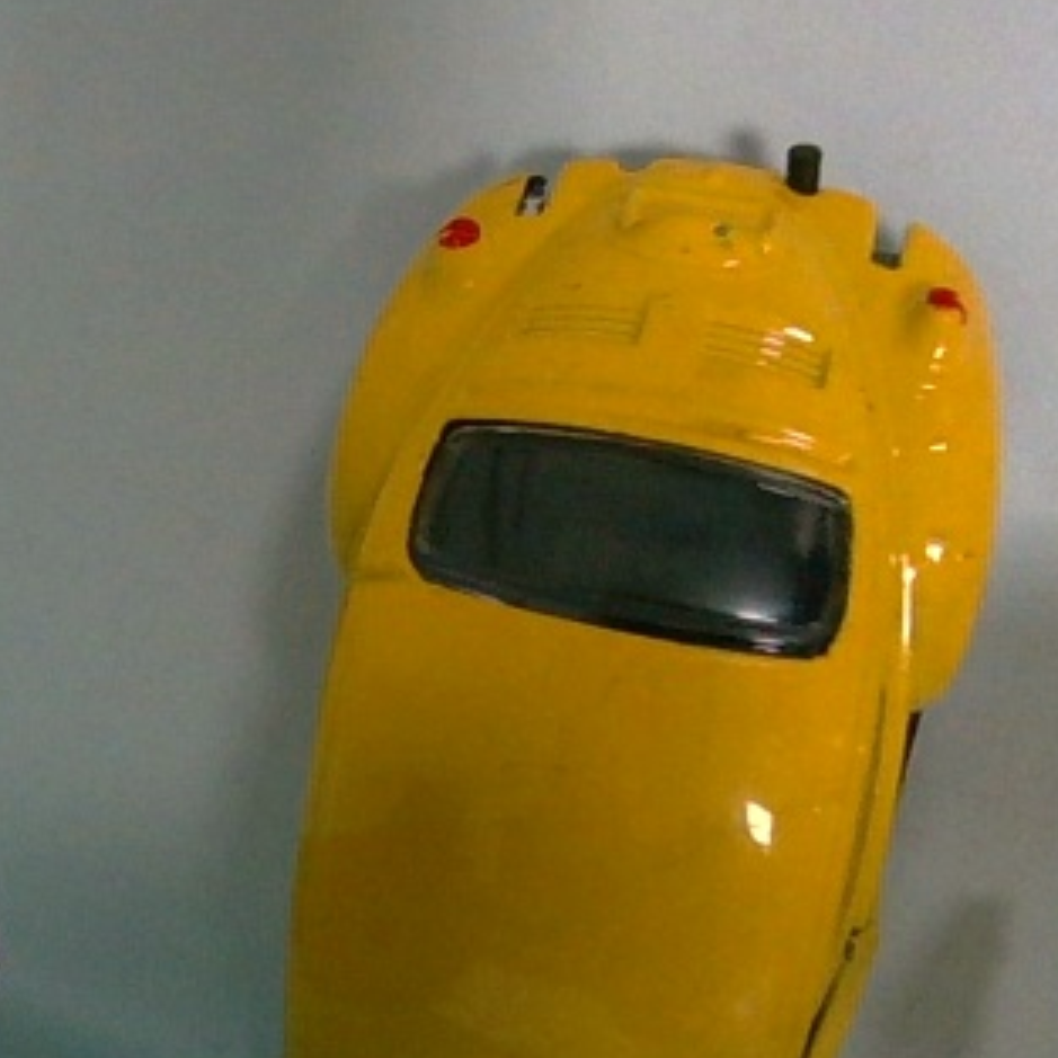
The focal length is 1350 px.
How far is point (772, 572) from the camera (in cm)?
7.8
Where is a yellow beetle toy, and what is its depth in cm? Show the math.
Position in the image: (647, 782)
Edge pixels: (323, 699), (899, 804)
Size in the image = √((899 - 323)² + (804 - 699)²) = 585 px
Real size ≈ 3.7 cm
Depth = focal length × real size / size in the image = 1350 × 3.7 / 585 = 8.5 cm
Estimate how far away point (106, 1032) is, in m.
0.146
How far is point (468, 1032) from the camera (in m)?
0.085
